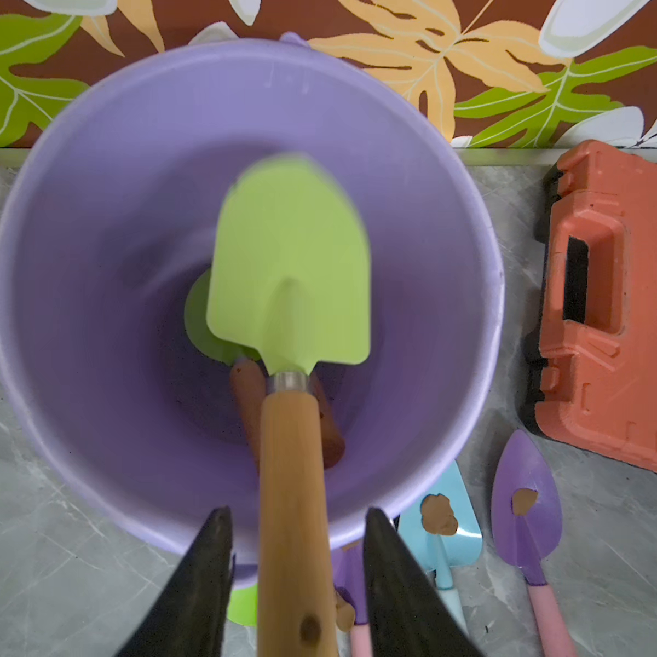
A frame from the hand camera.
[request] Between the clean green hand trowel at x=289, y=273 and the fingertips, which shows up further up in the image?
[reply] The clean green hand trowel at x=289, y=273 is further up in the image.
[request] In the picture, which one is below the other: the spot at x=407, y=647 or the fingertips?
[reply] In the picture, the spot at x=407, y=647 is below the fingertips.
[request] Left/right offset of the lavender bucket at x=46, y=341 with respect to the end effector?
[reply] Best guess: 9.8 centimeters left.
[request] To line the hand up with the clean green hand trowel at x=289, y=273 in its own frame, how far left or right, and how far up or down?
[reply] You'd move 0.2 centimeters left and 3.4 centimeters up.
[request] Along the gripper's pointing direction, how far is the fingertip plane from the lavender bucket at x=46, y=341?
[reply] About 6.4 centimeters along the axis.
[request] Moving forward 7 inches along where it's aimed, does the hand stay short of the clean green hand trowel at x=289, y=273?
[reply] No
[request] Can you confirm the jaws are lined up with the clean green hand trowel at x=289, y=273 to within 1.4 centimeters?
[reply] No
